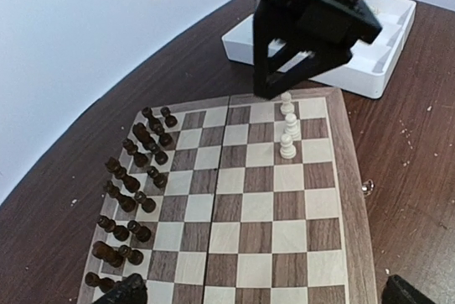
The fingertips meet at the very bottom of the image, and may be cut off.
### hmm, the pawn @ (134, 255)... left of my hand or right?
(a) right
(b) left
(b)

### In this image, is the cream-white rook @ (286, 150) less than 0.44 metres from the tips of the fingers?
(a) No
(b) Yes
(b)

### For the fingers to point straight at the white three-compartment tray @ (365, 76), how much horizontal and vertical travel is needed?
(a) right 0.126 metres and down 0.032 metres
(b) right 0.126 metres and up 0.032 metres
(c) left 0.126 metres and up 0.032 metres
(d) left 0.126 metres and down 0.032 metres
(b)

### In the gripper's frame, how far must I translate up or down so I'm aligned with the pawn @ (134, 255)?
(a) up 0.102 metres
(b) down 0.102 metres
(b)

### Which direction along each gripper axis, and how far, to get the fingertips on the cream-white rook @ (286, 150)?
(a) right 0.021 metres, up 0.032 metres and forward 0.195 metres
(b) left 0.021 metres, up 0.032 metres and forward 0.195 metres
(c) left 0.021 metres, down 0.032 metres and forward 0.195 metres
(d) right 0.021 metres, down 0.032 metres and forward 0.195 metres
(d)

